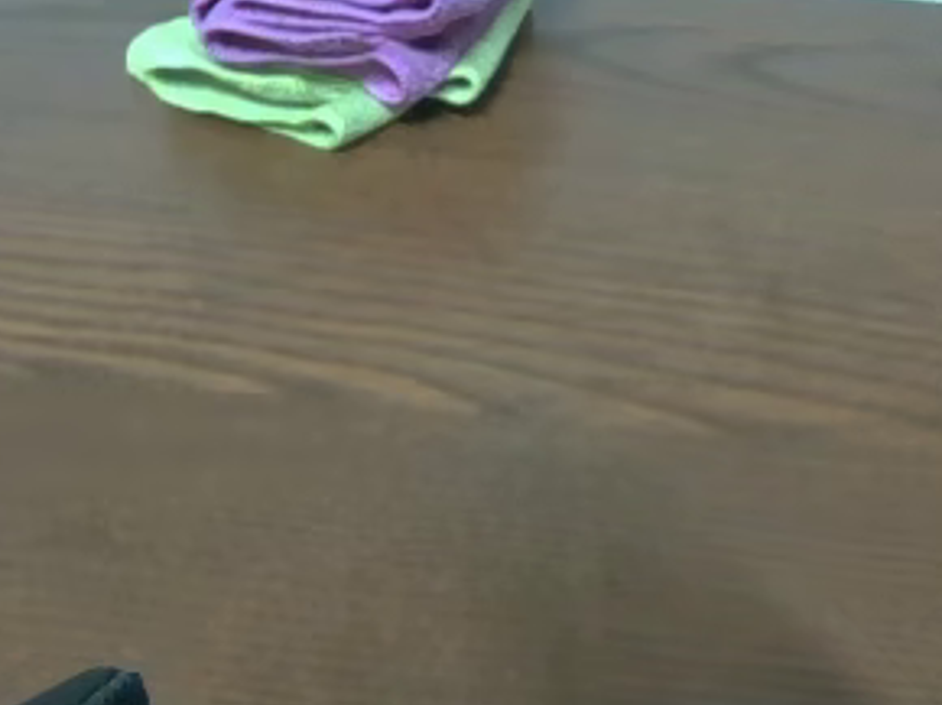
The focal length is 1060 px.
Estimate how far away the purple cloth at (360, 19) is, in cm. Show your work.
Actual size ≈ 11.9 cm
Opposite edges: (192, 12), (488, 25)
Size in pixels = sqrt((488 - 192)^2 + (25 - 12)^2) = 296 px
Distance from the camera = focal length * actual size / size in pixels = 1060 * 11.9 / 296 = 42.6 cm
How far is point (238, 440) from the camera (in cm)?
30.6
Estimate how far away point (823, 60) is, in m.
0.527
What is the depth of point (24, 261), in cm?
35.6
